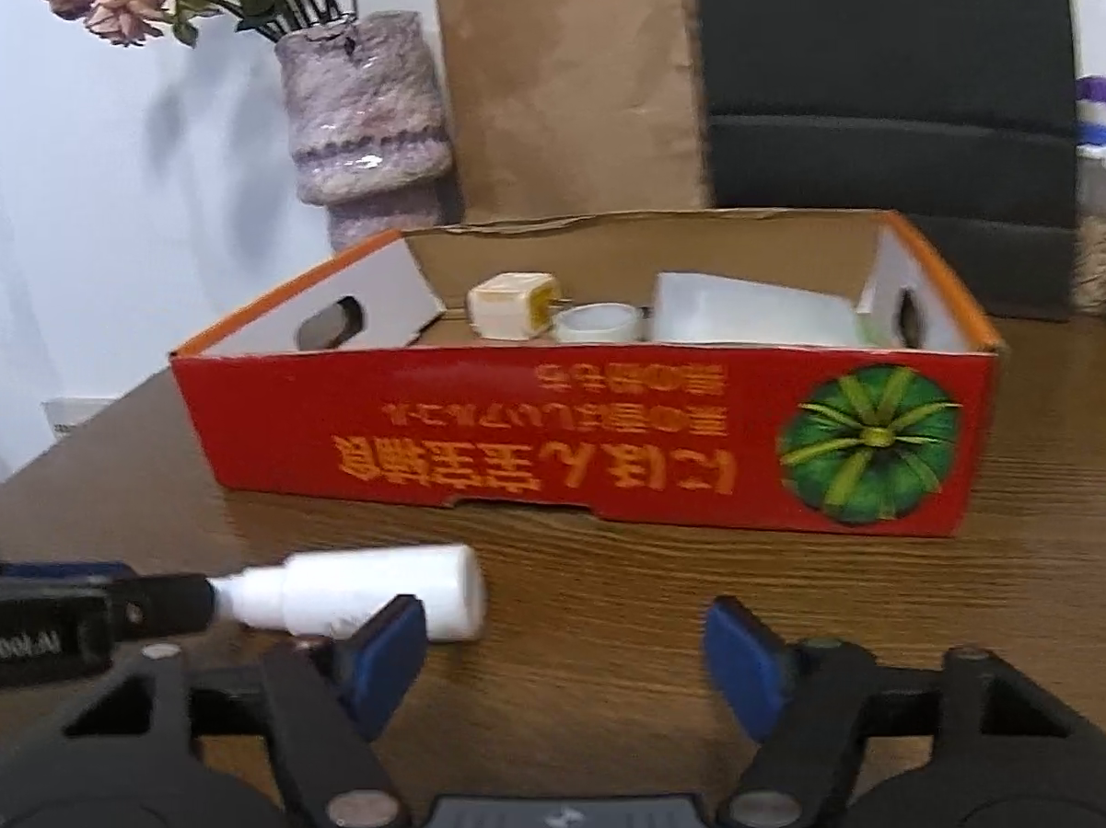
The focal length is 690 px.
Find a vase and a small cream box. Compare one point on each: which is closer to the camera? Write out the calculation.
Vase: pixel (363, 96), depth ~ 45.1 cm
Small cream box: pixel (511, 304), depth ~ 40.7 cm
Depths: 40.7 < 45.1
Closer to the camera: small cream box
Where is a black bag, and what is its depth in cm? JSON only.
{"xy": [885, 0], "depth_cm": 32.1}
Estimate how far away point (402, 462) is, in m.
0.258
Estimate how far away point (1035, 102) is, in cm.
31.4
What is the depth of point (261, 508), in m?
0.285
